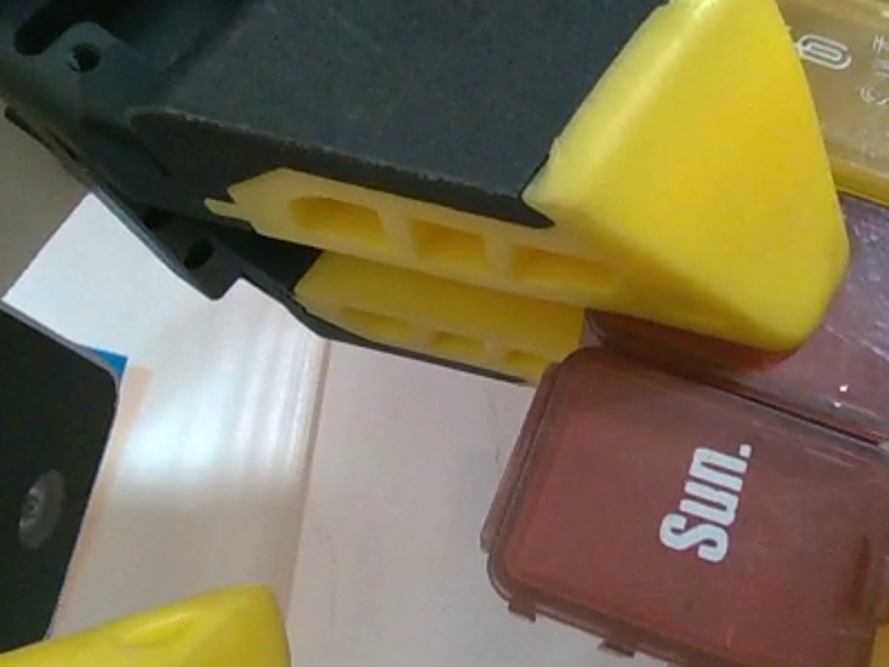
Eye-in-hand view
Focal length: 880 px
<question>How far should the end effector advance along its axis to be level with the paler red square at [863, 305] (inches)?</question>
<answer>About 0.7 in, forward only.</answer>
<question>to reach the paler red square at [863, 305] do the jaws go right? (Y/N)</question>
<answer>Y</answer>
